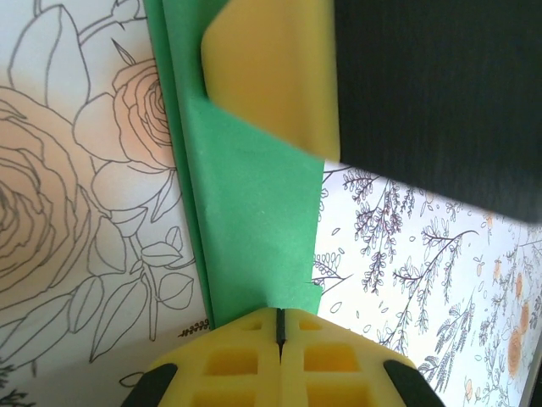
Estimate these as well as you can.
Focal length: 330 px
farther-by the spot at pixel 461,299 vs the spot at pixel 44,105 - 13.6 cm.
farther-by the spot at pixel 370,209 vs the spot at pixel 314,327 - 5.5 cm.
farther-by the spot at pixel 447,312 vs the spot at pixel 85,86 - 11.9 cm.
